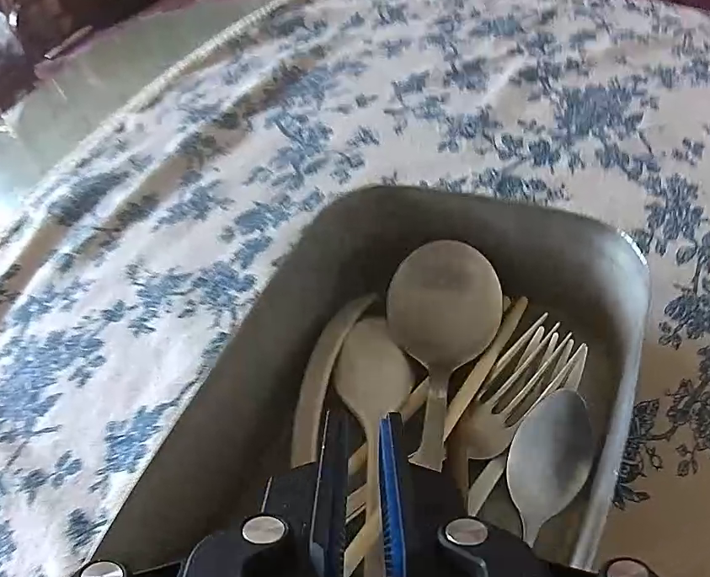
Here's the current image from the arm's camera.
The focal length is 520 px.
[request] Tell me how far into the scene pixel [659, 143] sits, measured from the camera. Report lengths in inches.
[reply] 10.7 in
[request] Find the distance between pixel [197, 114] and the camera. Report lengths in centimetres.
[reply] 41.3 cm
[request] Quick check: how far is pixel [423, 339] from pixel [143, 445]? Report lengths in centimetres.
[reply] 12.9 cm
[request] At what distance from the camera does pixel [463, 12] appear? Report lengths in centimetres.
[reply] 46.6 cm
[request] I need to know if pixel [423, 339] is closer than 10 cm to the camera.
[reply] no
